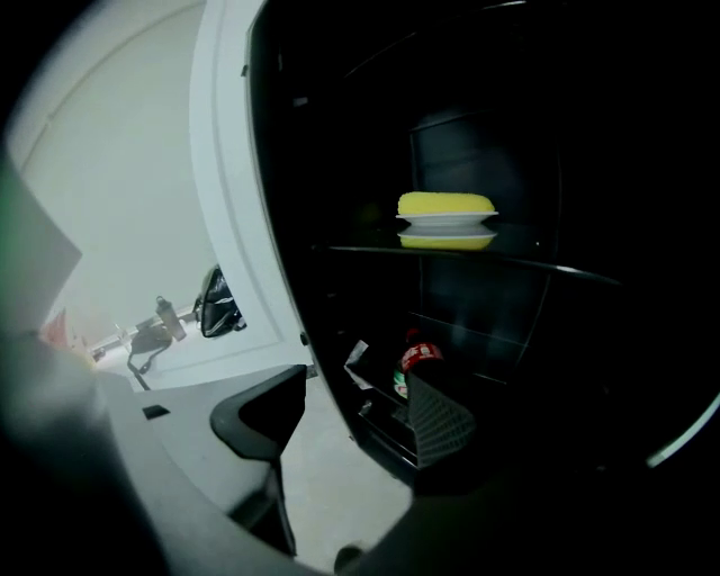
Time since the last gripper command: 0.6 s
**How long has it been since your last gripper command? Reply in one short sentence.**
It has been 0.6 seconds since my last gripper command.

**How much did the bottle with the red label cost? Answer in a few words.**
Can't tell from the photo.

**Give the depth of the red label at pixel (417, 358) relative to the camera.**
About 20.7cm from the camera.

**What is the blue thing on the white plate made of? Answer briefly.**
It's yellow, not blue.

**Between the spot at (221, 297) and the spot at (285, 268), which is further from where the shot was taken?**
The spot at (221, 297) is farther.

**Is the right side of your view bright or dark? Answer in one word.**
Dark

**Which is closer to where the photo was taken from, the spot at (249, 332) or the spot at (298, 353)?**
Closer: the spot at (249, 332)

